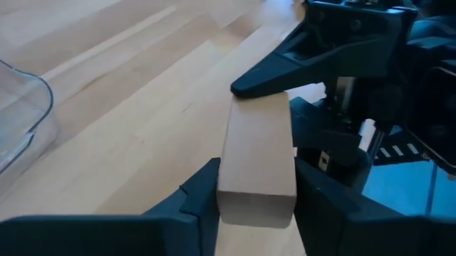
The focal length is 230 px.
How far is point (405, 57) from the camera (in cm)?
13.7
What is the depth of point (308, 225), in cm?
7.5
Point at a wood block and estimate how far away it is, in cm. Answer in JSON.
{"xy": [257, 178], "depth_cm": 8.4}
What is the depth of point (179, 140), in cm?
38.4
